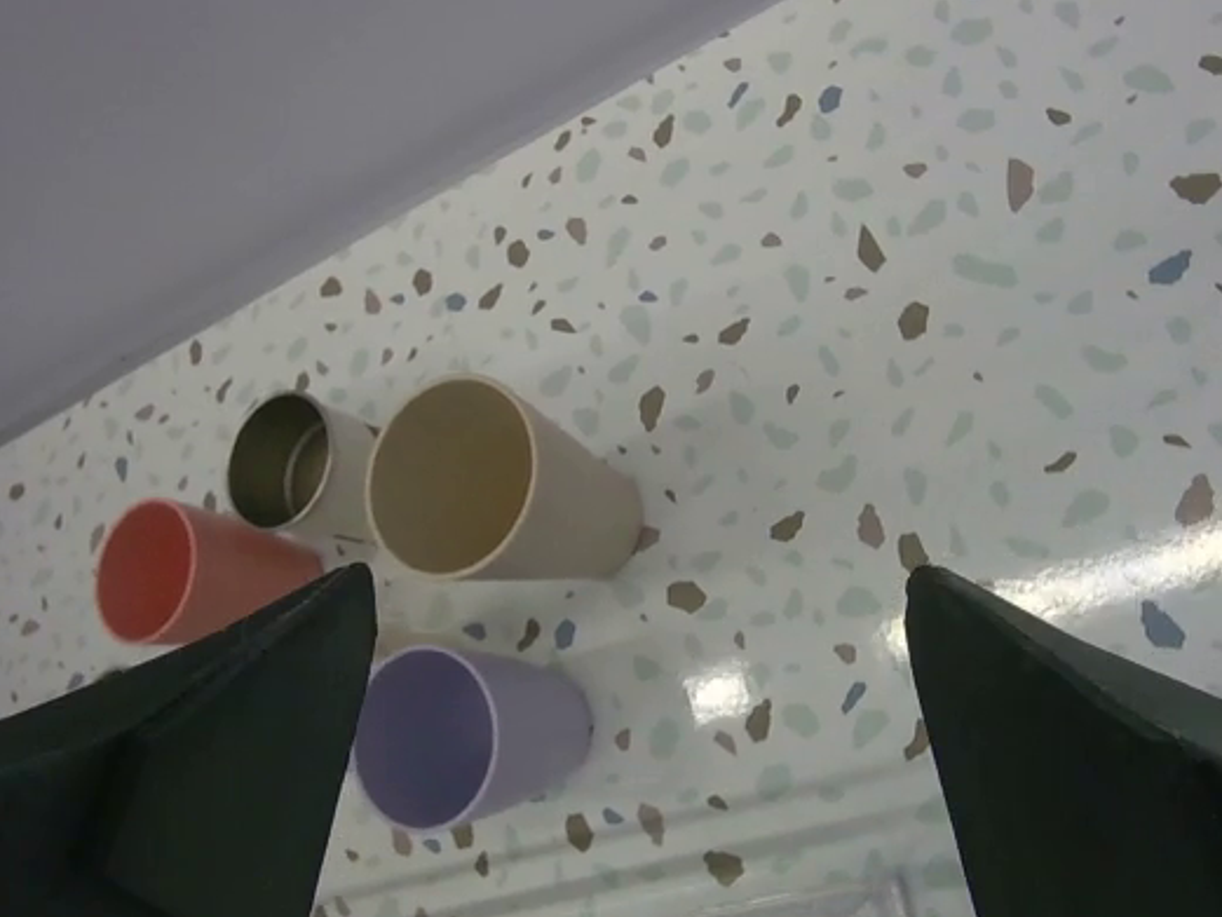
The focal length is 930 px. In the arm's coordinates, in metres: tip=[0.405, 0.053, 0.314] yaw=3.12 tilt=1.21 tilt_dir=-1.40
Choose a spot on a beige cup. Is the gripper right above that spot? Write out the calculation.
Beige cup: pixel (479, 486)
Going straight down, the gripper lands at: (947, 693)
Error right in the picture ≈ -0.193 m
Error up in the picture ≈ 0.096 m
Picture right, in the arm's axes = (cos(yaw), sin(yaw)) = (cos(3.12), sin(3.12)) = (-1.000, 0.022)
Picture up, in the arm's axes = (-sin(yaw), cos(yaw)) = (-0.022, -1.000)
Move = error right × picture right + error up × picture up = -0.193 × (-1.000, 0.022) + 0.096 × (-0.022, -1.000) = (0.191, -0.100) m
Target = tip + move = (0.405, 0.053) + (0.191, -0.100) = (0.596, -0.047) m
Length of the move = √(0.191² + (-0.100)²) = 0.216 m
Lined up (within 0.02 m)? 0.216 ≥ 0.02, so no
